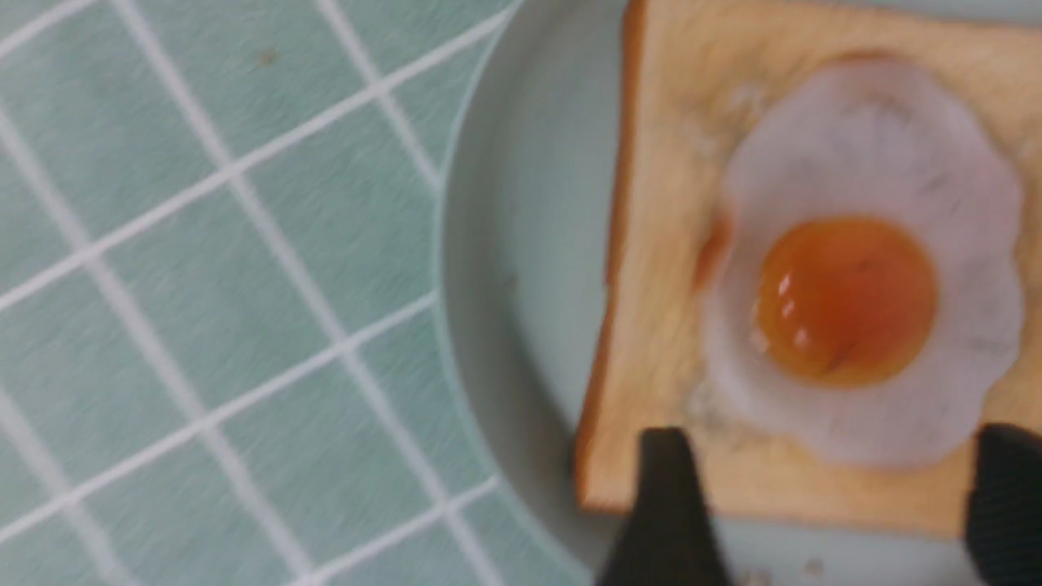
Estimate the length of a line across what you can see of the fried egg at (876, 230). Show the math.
Real span ≈ 8.8 cm
Endpoints: (840, 461), (903, 61)
Span in the image = √((903 - 840)² + (461 - 61)²) = 405 px
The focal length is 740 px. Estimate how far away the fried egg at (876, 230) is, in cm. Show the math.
Distance from the camera = focal length × real span / span in the image = 740 × 8.8 / 405 = 16.1 cm
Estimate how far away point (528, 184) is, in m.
0.184
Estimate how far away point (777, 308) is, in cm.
15.7
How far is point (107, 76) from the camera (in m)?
0.180
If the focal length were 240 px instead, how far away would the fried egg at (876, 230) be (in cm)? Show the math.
Distance from the camera = focal length × real span / span in the image = 240 × 8.8 / 405 = 5.2 cm
